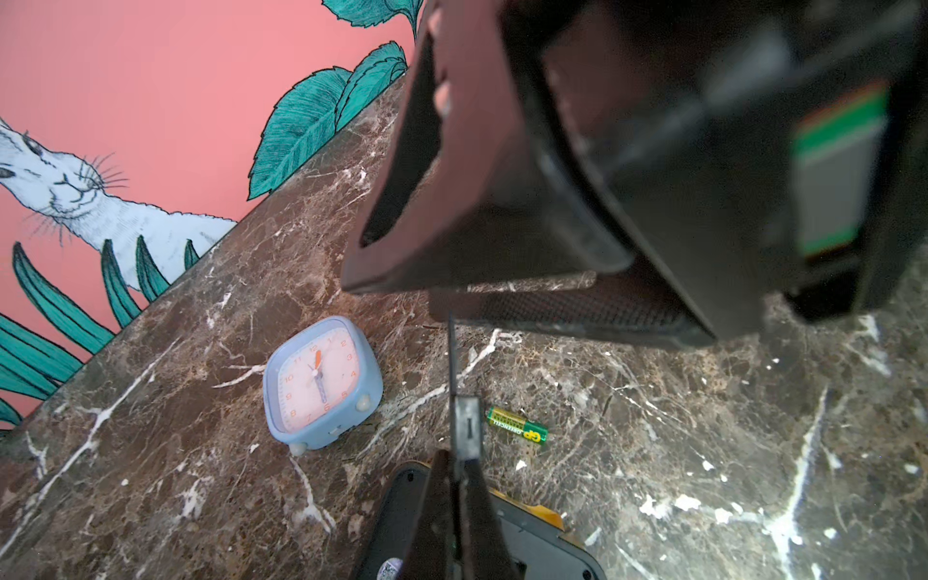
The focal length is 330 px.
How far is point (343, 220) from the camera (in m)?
0.409
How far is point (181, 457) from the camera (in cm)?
31.1
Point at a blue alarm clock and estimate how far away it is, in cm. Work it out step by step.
Pixel: (324, 383)
Edge pixels: (289, 339), (346, 430)
Apparent size = √((346 - 289)² + (430 - 339)²) = 107 px
Physical size ≈ 9.8 cm
Depth = focal length × physical size / apparent size = 330 × 9.8 / 107 = 30.2 cm
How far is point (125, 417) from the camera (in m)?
0.344
